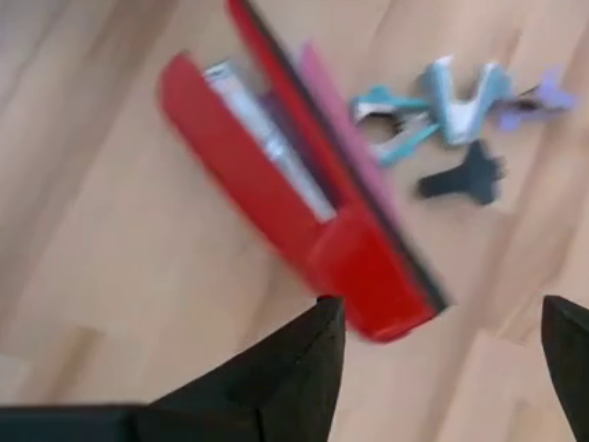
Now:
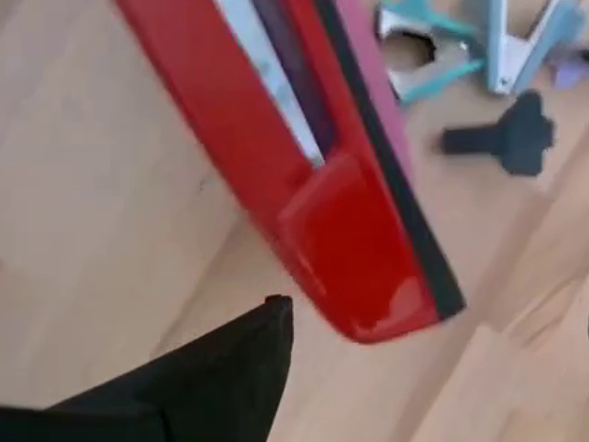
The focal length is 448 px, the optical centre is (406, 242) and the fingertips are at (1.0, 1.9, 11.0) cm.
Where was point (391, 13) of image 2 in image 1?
[364, 104]
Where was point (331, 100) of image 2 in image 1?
[333, 172]
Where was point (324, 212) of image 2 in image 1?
[341, 252]
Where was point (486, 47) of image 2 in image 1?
[439, 114]
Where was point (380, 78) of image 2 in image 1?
[363, 153]
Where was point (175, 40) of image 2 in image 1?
[220, 150]
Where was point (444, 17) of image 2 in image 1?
[404, 98]
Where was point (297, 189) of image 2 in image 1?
[317, 240]
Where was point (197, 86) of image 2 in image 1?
[240, 178]
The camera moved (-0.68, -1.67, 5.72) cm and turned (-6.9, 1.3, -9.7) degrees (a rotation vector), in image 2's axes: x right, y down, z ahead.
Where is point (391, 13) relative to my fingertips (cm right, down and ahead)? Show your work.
Same point in image 1: (364, 104)
Lens distortion: small
Corrected for the turn = (364, 104) rotated by (6.9, -1.3, 9.7) degrees = (381, 36)
Parallax in y = 36 − 13 = 23 px
Pixels from centre = 36 − 242 = -206 px
Depth = (focal length × move down − pixels from centre × move ahead) / parallax = (448 × (-1.67) − (-206) × 5.72) / 23 = (-748.16 − (-1178.32)) / 23 = 430.16 / 23 = 18.7 cm
Right of the camera = (x − centre x) × depth / focal length = (391 − 406) × 18.7 / 448 = -0.6 cm
Down from the camera = (y − centre y) × depth / focal length = (13 − 242) × 18.7 / 448 = -9.6 cm
From the fingertips = (right, down, depth) − fingertips = (-0.6, -9.6, 18.7) − (1.0, 1.9, 11.0) = (-1.6, -11.5, 7.7) cm
Between the fingers? no
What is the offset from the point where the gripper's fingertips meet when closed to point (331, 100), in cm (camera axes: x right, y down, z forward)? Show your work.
Same point in image 1: (333, 172)
Lens distortion: small
Corrected for the turn = (333, 172) rotated by (6.9, -1.3, 9.7) degrees = (338, 103)
Parallax in x = 338 − 331 = 7 px, too small to triangulate
Depth ≈ 13.5 cm
Right of the camera = (x − centre x) × depth / focal length = (331 − 406) × 13.5 / 448 = -2.3 cm
Down from the camera = (y − centre y) × depth / focal length = (100 − 242) × 13.5 / 448 = -4.3 cm
From the fingertips = (right, down, depth) − fingertips = (-2.3, -4.3, 13.5) − (1.0, 1.9, 11.0) = (-3.3, -6.2, 2.5) cm
Between the fingers? no
